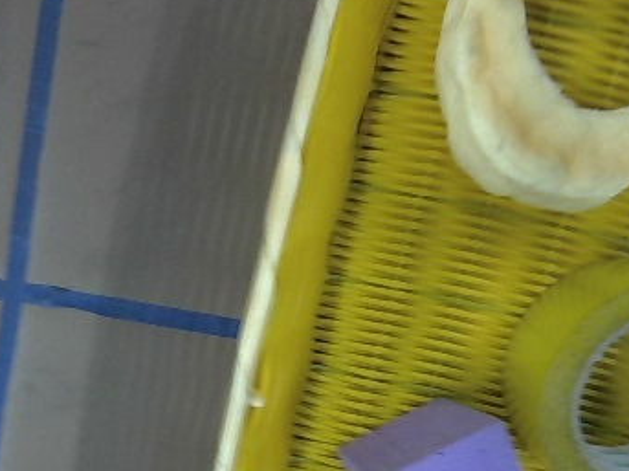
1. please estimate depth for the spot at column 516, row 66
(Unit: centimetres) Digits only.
36.7
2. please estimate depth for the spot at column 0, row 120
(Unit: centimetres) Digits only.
38.4
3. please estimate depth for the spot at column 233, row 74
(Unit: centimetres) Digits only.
39.5
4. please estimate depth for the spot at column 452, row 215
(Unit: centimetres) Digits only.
40.9
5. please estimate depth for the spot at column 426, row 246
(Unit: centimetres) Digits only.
40.9
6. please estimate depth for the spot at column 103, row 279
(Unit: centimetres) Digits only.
39.8
